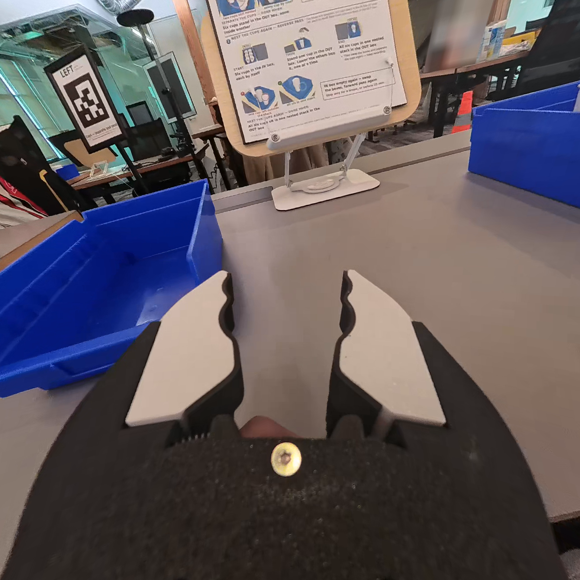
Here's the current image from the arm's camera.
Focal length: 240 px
The scene depth at the surface at (490,67) is 206.0 cm.
The surface at (137,425) and the surface at (241,260) differ in depth, and the closer of them is the surface at (137,425).
Straight-line distance, the surface at (490,67) to the surface at (241,260): 305.4 cm.
The scene depth at the surface at (85,535) is 4.0 cm.
The distance of the surface at (295,404) from the surface at (85,535) is about 16.1 cm.
The distance from the camera to the surface at (383,52) is 40.4 cm.
From the viewpoint of this photo, the surface at (305,337) is 23.8 cm away.
